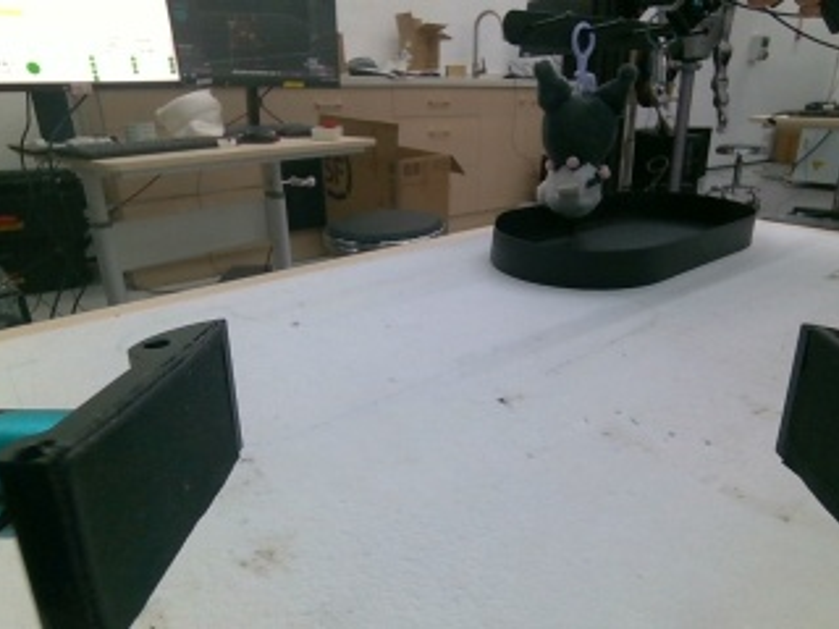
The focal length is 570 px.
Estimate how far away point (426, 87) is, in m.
2.88
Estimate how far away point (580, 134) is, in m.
0.48
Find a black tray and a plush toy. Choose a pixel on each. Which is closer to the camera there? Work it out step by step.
Black tray: pixel (606, 252), depth ≈ 40.3 cm
Plush toy: pixel (580, 114), depth ≈ 47.5 cm
Comparison: 40.3 < 47.5
Closer to the camera: black tray
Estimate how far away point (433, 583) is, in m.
0.17
